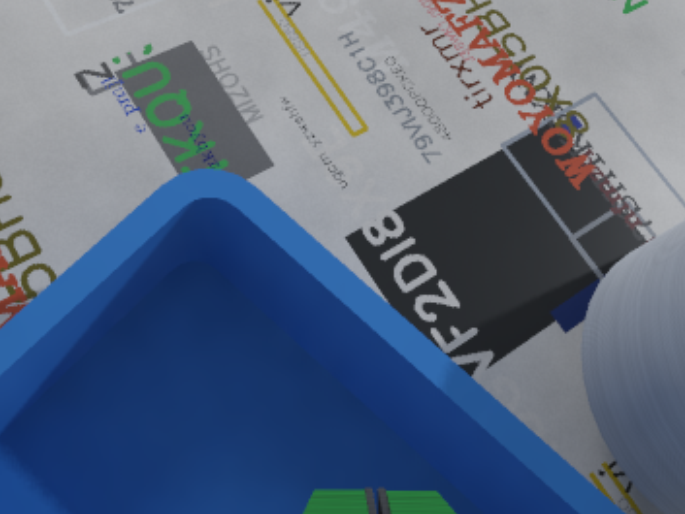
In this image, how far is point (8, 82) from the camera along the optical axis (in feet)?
0.677

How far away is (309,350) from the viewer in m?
0.197

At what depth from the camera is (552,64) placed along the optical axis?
0.255 m

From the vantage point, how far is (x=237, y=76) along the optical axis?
22.5cm

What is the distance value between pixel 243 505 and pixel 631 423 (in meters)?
0.096

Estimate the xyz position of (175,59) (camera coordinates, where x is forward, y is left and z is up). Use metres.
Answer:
(0.222, 0.048, 0.057)

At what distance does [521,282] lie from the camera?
8.84 inches

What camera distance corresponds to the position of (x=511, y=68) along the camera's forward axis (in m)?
0.250

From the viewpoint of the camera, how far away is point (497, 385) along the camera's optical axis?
0.212 metres

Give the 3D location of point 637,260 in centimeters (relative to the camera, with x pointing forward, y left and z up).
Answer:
(21.4, -7.7, -0.1)

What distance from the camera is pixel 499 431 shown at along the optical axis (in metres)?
0.162

